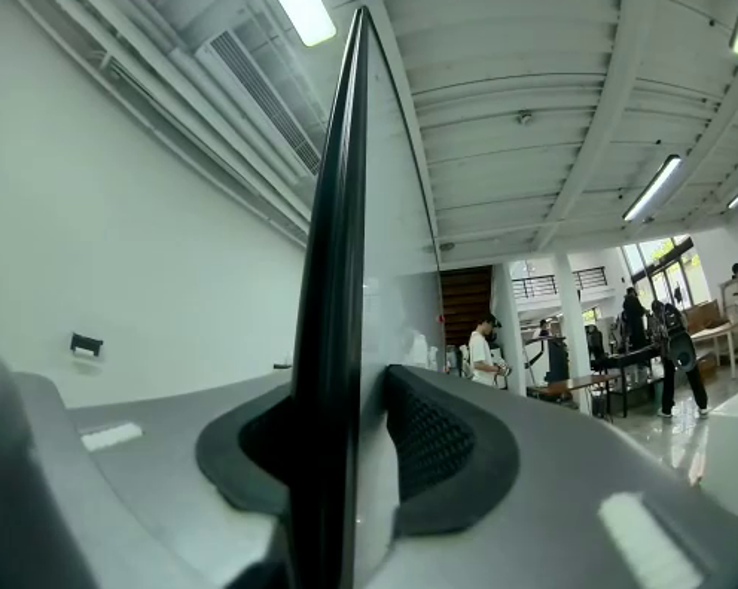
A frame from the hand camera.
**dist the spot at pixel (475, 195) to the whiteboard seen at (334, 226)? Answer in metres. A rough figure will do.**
approx 2.47m

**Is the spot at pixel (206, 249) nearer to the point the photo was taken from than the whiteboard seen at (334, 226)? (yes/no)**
no

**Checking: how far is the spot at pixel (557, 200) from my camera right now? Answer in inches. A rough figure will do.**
Approximately 78in.

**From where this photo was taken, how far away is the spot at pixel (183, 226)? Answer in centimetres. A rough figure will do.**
Close to 125cm.

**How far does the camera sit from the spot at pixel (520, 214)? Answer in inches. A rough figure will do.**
I'd say 92in.

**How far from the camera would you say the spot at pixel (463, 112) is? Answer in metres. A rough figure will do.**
Somewhere near 1.17m.

